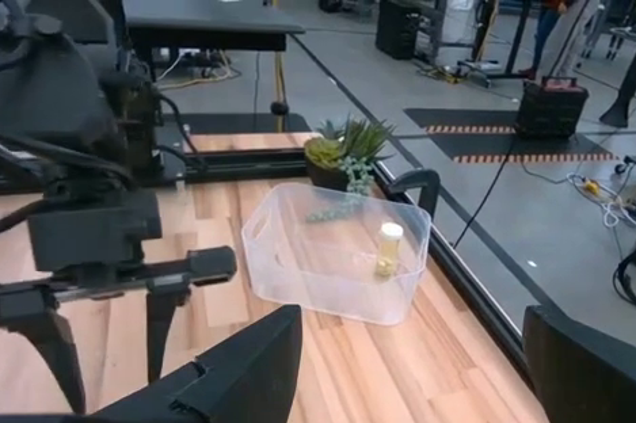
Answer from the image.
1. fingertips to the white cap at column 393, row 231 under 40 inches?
Yes.
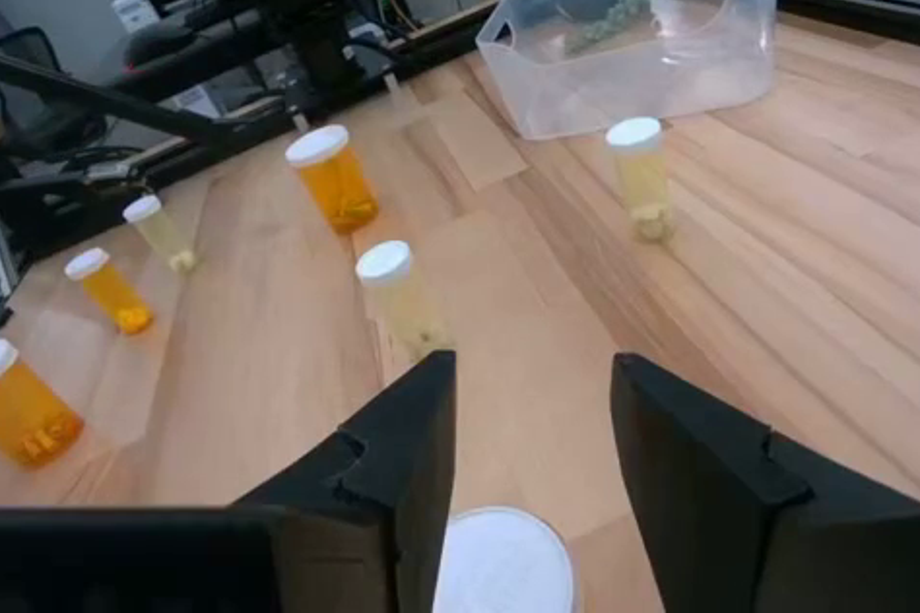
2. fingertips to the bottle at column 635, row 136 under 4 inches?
No.
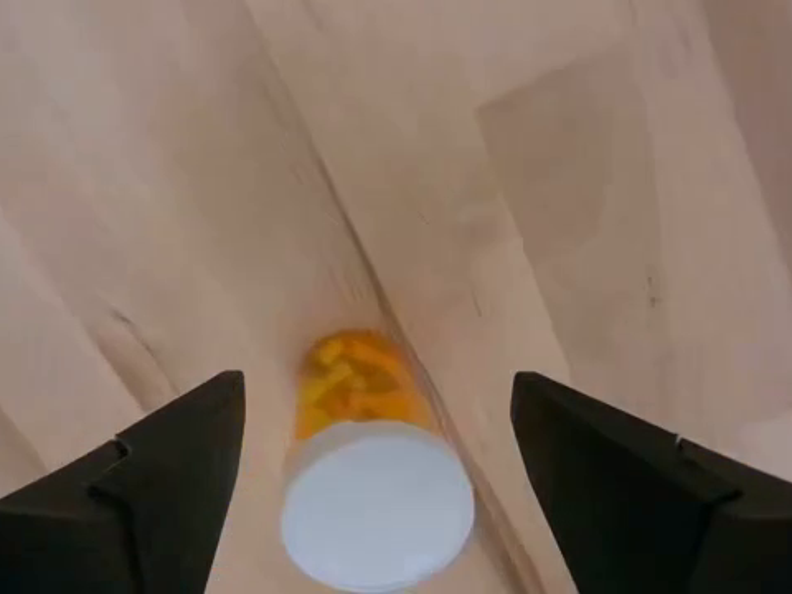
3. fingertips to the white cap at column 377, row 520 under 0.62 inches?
No.
